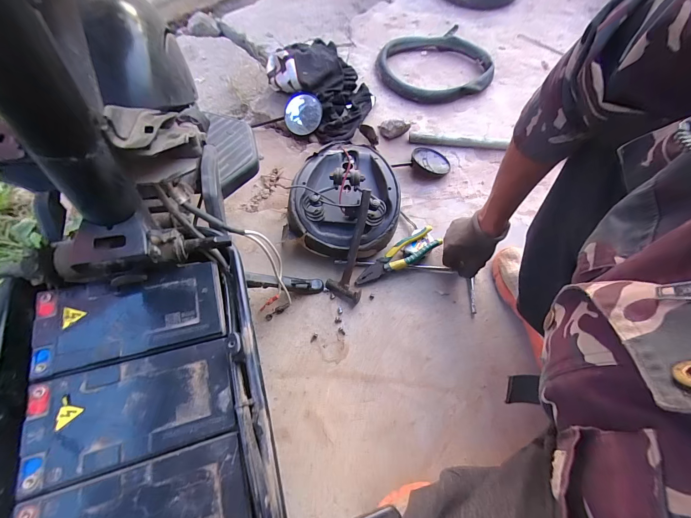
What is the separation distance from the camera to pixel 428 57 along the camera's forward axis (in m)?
0.918

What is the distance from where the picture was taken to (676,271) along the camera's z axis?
0.152 m

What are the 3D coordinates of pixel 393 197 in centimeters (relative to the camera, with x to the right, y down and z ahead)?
(9.6, -12.2, 59.2)

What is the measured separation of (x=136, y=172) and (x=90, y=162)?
5.8 cm

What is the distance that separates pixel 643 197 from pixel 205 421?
0.423 m

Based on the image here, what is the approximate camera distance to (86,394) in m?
0.297

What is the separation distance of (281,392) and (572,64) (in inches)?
23.30

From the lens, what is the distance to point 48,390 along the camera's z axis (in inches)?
11.53

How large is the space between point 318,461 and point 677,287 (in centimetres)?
50.2

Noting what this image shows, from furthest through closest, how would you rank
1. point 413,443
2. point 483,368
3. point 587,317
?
1. point 483,368
2. point 413,443
3. point 587,317

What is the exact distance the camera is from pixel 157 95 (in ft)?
1.327

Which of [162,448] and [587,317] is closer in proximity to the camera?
[587,317]

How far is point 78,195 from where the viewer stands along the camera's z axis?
28.5cm

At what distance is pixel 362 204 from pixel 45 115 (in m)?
0.431

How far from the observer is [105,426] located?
0.288m

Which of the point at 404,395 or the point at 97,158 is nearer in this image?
the point at 97,158

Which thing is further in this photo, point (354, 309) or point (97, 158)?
point (354, 309)

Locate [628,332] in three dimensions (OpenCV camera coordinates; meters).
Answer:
(0.134, 0.035, 0.141)

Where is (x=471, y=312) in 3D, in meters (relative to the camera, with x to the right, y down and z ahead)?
(0.250, 0.105, 0.589)

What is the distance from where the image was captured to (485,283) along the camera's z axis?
2.030 ft

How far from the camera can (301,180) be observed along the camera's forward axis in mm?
609

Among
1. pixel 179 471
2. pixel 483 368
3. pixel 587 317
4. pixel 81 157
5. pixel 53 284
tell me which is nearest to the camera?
pixel 587 317

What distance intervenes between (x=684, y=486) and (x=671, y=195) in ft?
0.559
